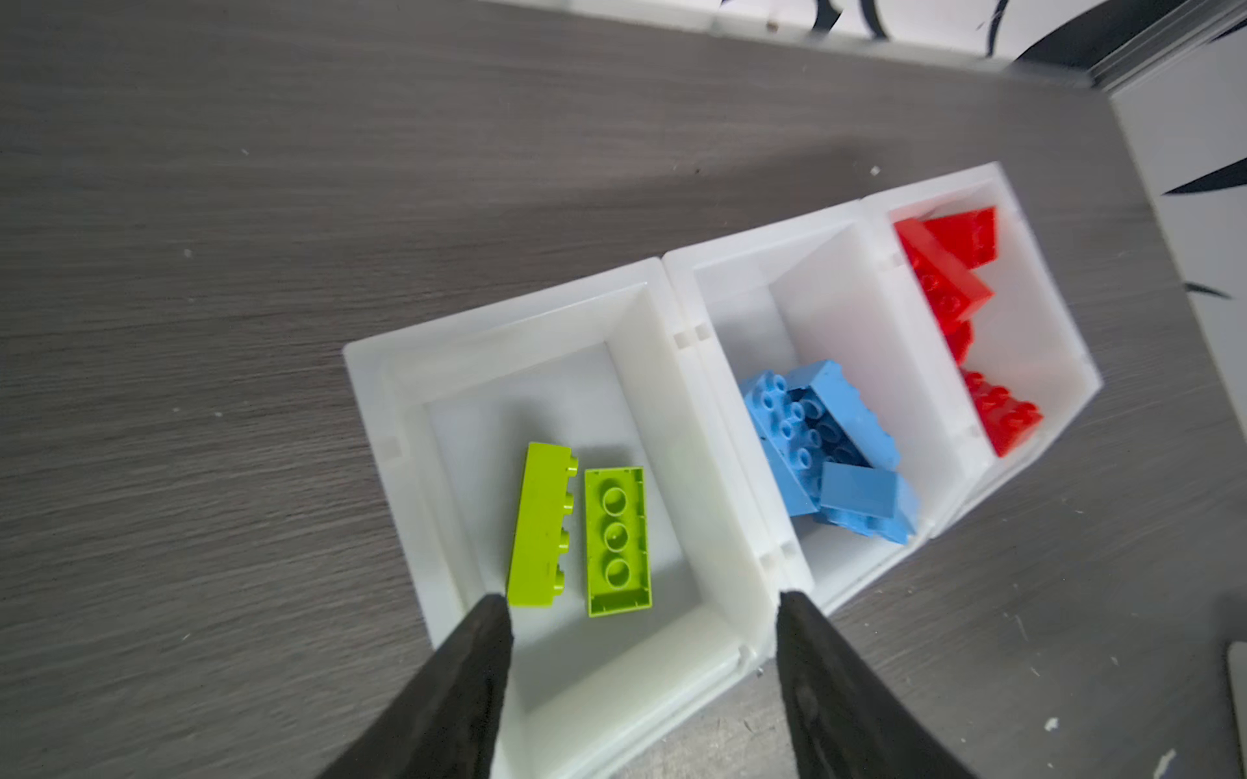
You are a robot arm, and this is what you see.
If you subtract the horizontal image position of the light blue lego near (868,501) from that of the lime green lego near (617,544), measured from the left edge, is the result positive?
no

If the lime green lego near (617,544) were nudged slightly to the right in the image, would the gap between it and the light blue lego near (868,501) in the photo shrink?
yes

